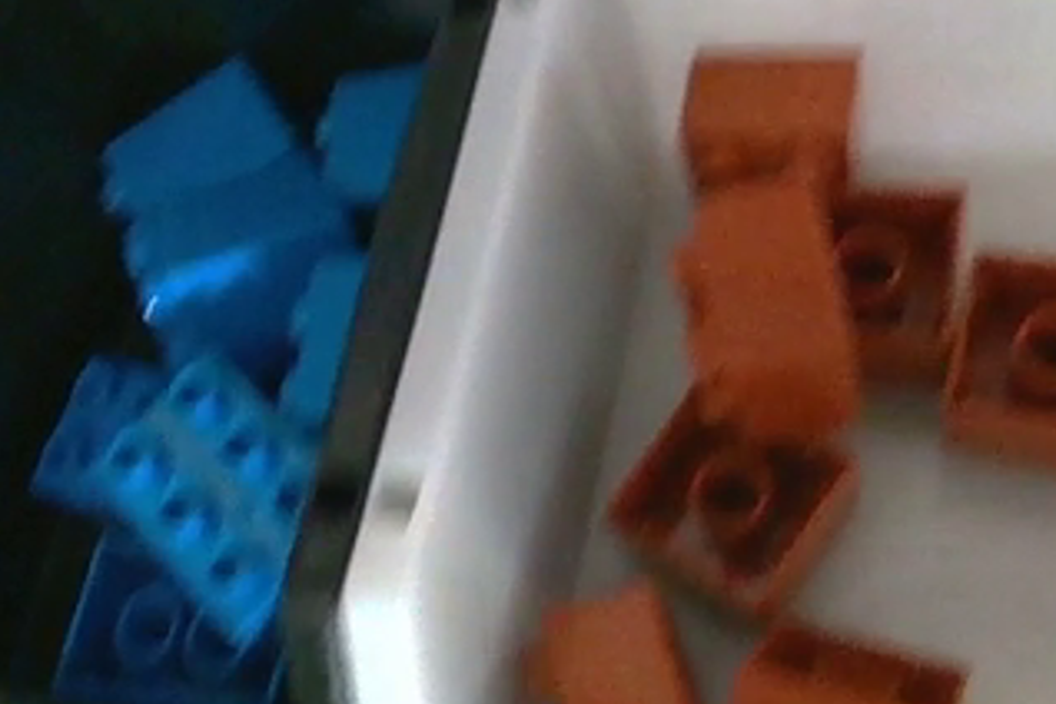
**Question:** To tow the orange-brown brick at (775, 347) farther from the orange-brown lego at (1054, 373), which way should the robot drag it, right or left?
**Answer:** left

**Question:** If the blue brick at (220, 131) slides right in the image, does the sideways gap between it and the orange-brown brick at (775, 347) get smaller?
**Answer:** yes

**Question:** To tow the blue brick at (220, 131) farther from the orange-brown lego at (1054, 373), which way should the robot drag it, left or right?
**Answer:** left

